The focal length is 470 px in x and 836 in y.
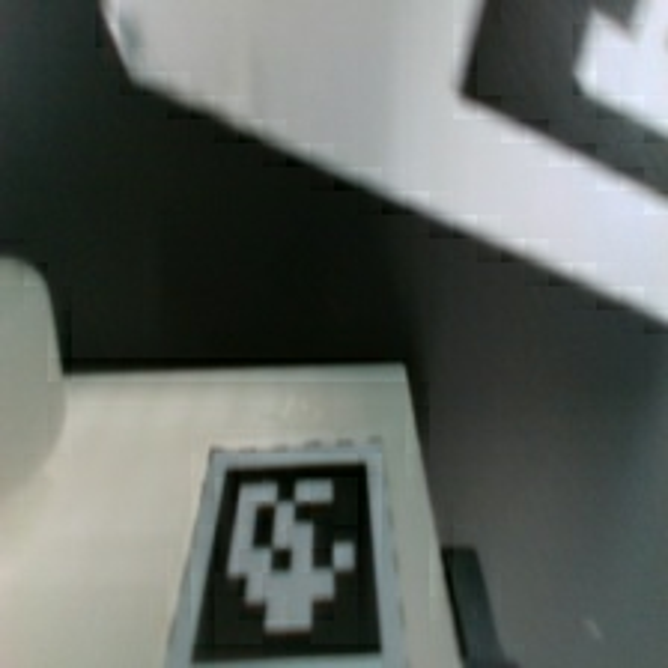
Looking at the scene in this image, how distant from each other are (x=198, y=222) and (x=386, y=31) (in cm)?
3.5

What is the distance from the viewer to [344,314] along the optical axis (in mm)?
83

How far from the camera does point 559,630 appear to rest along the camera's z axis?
100 mm

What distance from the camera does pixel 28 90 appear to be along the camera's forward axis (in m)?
0.07

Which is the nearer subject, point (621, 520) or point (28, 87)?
point (28, 87)

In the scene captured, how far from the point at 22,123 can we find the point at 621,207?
0.10 meters

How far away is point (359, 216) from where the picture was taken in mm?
79

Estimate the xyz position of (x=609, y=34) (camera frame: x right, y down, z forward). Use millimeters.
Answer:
(41, -25, 72)

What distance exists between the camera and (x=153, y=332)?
3.28 inches

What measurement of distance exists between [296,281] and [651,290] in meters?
0.06

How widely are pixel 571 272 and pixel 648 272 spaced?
1.4 centimetres

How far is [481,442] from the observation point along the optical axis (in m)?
0.09

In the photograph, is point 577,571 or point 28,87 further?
point 577,571

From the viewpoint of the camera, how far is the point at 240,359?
85 millimetres

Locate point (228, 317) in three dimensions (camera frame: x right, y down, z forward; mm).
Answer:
(-19, -1, 83)

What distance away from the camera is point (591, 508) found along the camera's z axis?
0.306 feet

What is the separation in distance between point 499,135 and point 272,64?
3.6 cm

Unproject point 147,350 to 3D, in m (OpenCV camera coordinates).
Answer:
(-0.034, 0.002, 0.084)

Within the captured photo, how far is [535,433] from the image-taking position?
0.09 metres

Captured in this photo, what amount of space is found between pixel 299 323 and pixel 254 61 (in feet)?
0.09
